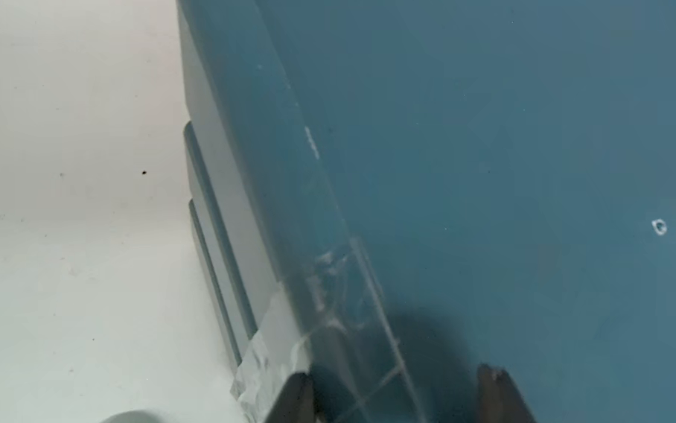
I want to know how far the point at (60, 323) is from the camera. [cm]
30.0 centimetres
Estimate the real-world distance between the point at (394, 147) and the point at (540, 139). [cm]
4.5 centimetres
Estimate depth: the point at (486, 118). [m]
0.133 metres
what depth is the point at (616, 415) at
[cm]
11.9 centimetres
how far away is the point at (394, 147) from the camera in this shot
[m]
0.125 metres
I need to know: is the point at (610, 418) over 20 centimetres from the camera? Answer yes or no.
no
